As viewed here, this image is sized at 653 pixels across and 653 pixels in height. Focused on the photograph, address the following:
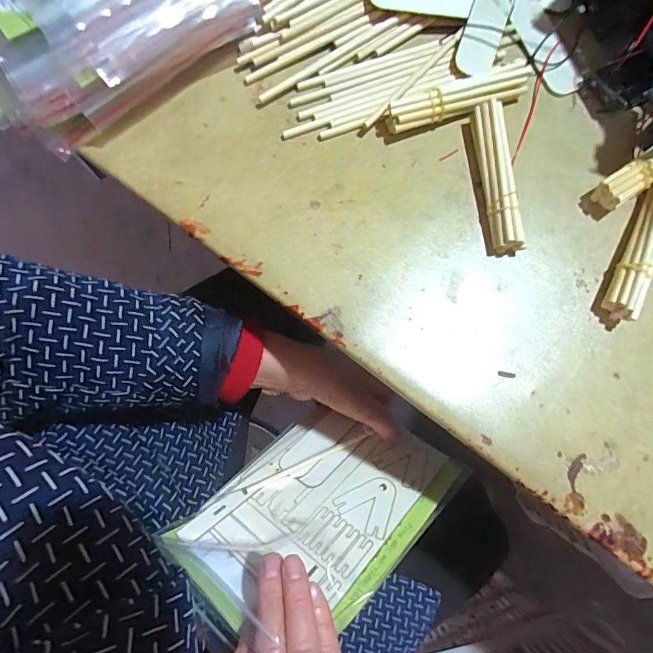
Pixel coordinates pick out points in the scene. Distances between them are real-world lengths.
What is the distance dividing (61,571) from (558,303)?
0.989 ft

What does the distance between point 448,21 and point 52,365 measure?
36.6 cm

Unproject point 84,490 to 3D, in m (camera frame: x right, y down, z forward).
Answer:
(-0.106, 0.072, 0.184)

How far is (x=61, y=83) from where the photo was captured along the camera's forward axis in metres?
0.25

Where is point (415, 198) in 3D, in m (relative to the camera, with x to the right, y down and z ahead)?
(0.061, -0.088, 0.289)

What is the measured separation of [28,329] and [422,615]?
1.392ft

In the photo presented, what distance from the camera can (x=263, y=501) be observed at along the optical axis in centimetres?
34.1

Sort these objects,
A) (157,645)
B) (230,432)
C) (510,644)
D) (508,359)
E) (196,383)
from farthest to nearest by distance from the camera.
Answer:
(510,644), (230,432), (196,383), (508,359), (157,645)

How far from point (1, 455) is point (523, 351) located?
277 millimetres

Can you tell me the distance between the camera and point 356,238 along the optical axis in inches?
11.12

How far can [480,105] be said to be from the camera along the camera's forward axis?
0.944 feet

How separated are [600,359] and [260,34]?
1.050 feet

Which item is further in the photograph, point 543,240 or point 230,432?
point 230,432

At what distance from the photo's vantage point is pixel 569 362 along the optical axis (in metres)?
0.27

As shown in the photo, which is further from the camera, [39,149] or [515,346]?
[39,149]

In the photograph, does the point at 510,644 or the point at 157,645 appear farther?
the point at 510,644

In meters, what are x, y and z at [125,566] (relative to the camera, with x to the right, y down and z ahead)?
(-0.086, 0.103, 0.180)

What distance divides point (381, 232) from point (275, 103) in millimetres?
122

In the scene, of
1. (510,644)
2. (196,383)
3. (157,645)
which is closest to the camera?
(157,645)

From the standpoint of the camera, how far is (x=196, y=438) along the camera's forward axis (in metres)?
0.40

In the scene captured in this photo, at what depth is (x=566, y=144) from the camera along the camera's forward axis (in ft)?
0.98

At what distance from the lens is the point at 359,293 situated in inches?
10.79

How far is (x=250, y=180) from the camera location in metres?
0.29
